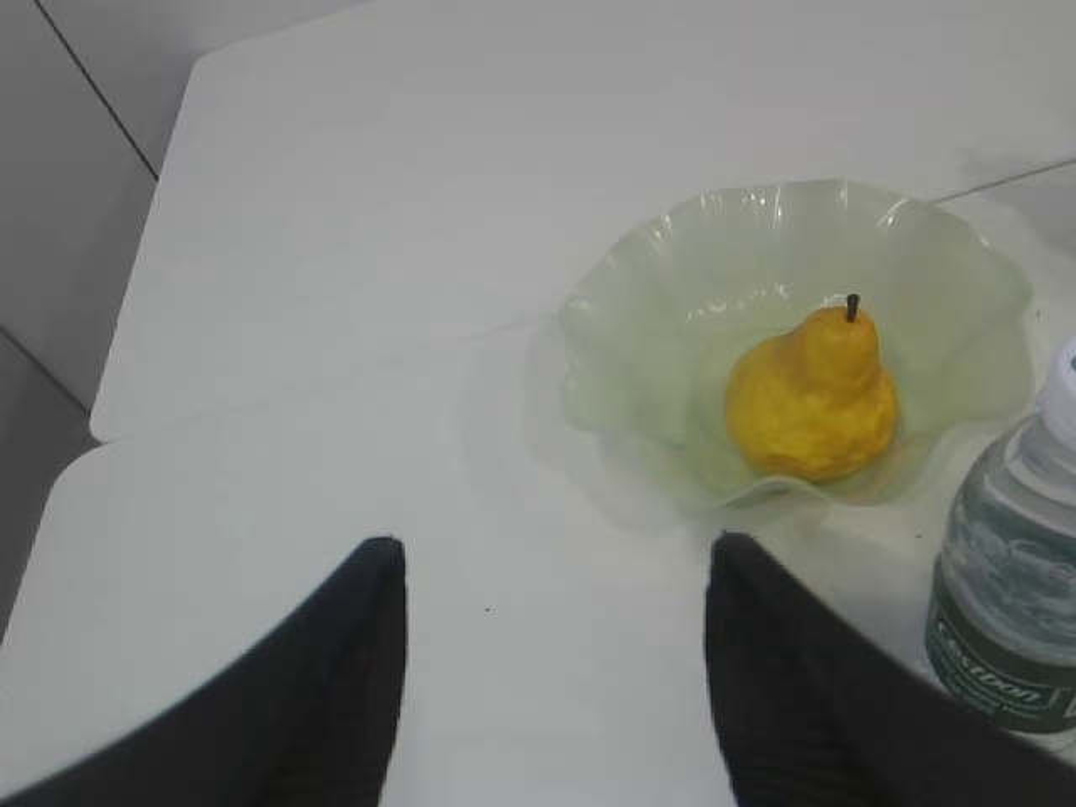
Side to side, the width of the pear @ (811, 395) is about 71 mm.
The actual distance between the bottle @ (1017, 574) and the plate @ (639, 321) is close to 254 mm.
